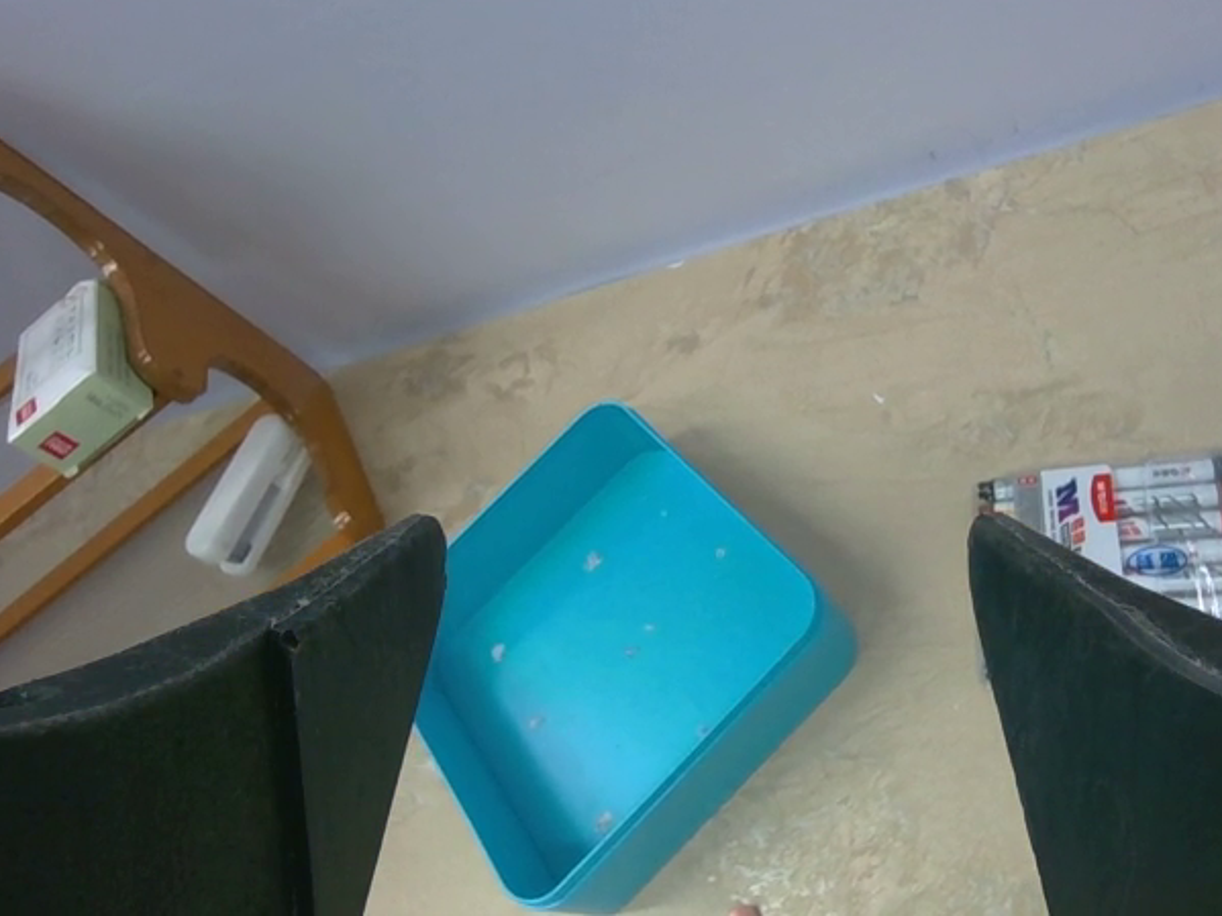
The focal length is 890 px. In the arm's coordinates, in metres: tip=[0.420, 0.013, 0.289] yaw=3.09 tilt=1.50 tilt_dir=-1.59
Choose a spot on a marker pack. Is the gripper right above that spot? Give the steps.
Marker pack: at (1204, 527)
Spot straight below the gripper: (983, 828)
Gap right in the image ≈ 0.112 m
Gap up in the image ≈ 0.106 m
Image right, in the arm's axes = (cos(yaw), sin(yaw)) = (cos(3.09), sin(3.09)) = (-0.999, 0.052)
Image up, in the arm's axes = (-sin(yaw), cos(yaw)) = (-0.052, -0.999)
Move = gap right × image right + gap up × image up = 0.112 × (-0.999, 0.052) + 0.106 × (-0.052, -0.999) = (-0.117, -0.100) m
Goal = tip + move = (0.420, 0.013) + (-0.117, -0.100) = (0.303, -0.087) m
Distance to move = √((-0.117)² + (-0.100)²) = 0.154 m
Lined up (within 0.02 m)? 0.154 ≥ 0.02, so no
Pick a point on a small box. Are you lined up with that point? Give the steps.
Small box: at (82, 394)
Spot straight below the gripper: (983, 828)
Gap right in the image ≈ -0.365 m
Gap up in the image ≈ 0.190 m
Image right, in the arm's axes = (cos(yaw), sin(yaw)) = (cos(3.09), sin(3.09)) = (-0.999, 0.052)
Image up, in the arm's axes = (-sin(yaw), cos(yaw)) = (-0.052, -0.999)
Move = gap right × image right + gap up × image up = -0.365 × (-0.999, 0.052) + 0.190 × (-0.052, -0.999) = (0.355, -0.209) m
Goal = tip + move = (0.420, 0.013) + (0.355, -0.209) = (0.775, -0.196) m
Distance to move = √(0.355² + (-0.209)²) = 0.412 m
Lined up (within 0.02 m)? 0.412 ≥ 0.02, so no
